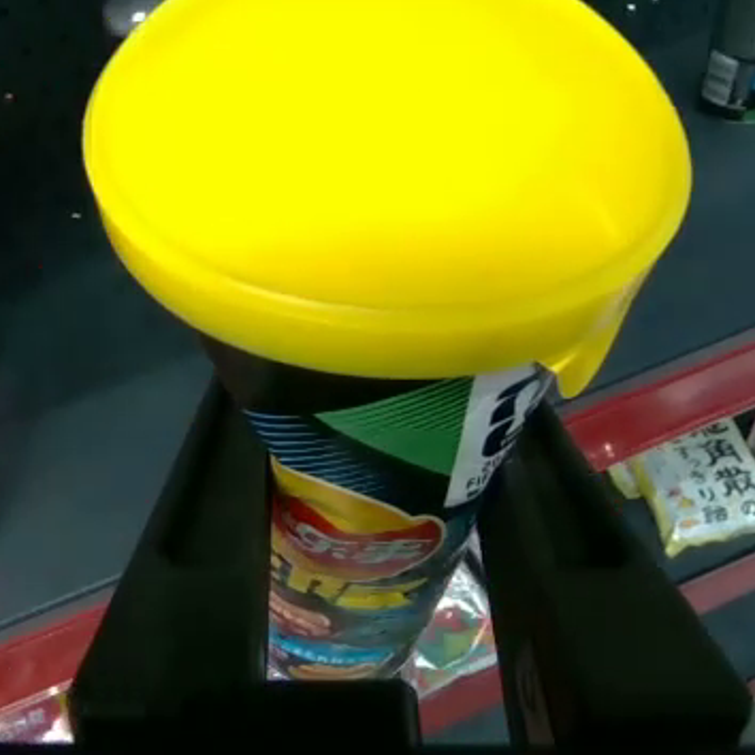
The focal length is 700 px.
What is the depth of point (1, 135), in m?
0.48
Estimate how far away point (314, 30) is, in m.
0.07
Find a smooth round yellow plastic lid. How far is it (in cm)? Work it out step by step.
Location: (389, 156)
Edges: (83, 148), (686, 201)
Size in the image = √((686 − 83)² + (201 − 148)²) = 605 px
Actual size ≈ 5.9 cm
Depth = focal length × actual size / size in the image = 700 × 5.9 / 605 = 6.8 cm
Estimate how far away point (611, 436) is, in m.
0.38
